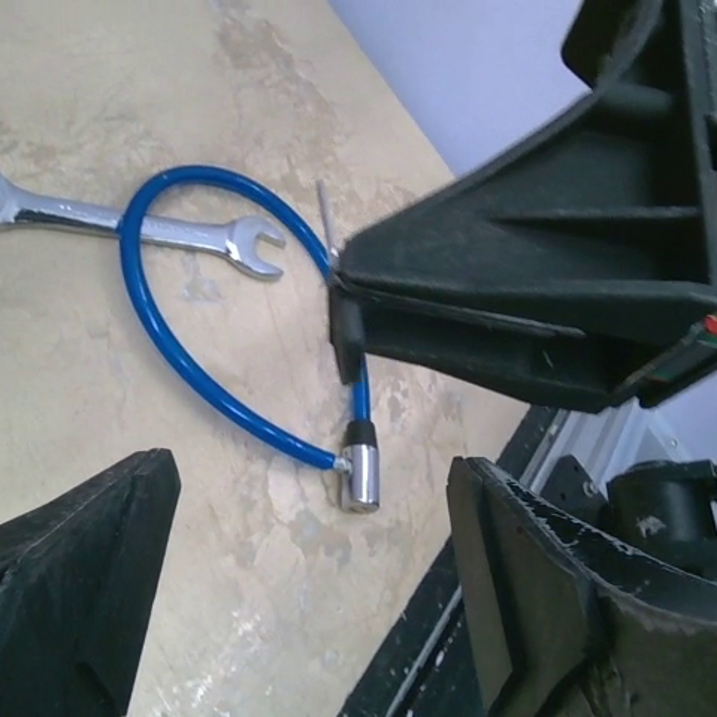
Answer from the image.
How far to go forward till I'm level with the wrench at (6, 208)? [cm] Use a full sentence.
Projected onto the approach axis, the distance from the fingertips to the wrench at (6, 208) comes to 21.9 cm.
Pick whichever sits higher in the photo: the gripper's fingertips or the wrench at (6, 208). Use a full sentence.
The wrench at (6, 208) is higher in the photo.
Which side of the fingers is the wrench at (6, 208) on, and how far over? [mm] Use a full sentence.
The off-center distance of the wrench at (6, 208) from the gripper centerline is 178 mm to the left.
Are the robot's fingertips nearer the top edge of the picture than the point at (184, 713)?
Yes.
